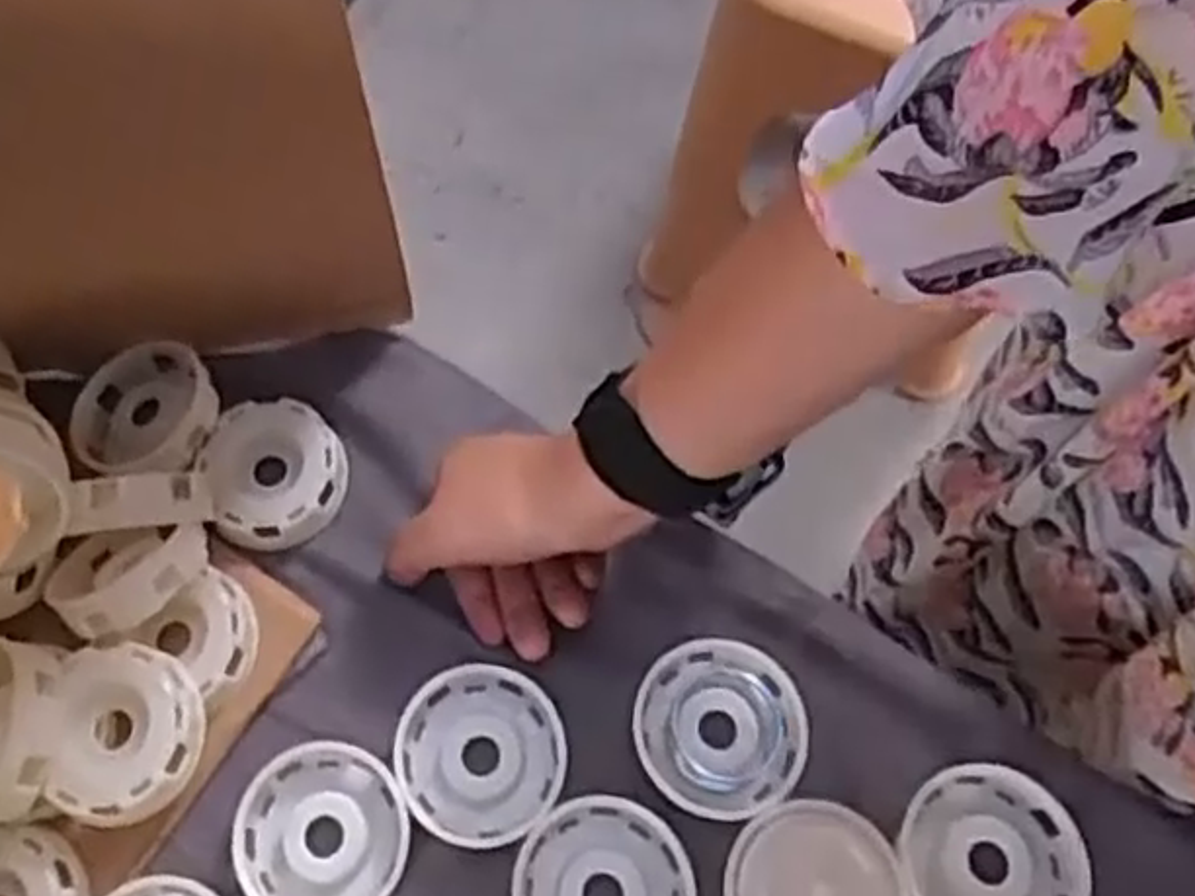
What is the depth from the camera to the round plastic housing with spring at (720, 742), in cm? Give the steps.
Edge pixels: (719, 638), (719, 823)
True span across the view: about 7.0 cm
Span in pixels = 823 - 638 = 185 px
Focal length: about 1260 px
Distance from the camera = focal length * true span / span in pixels = 1260 * 7.0 / 185 = 47.7 cm
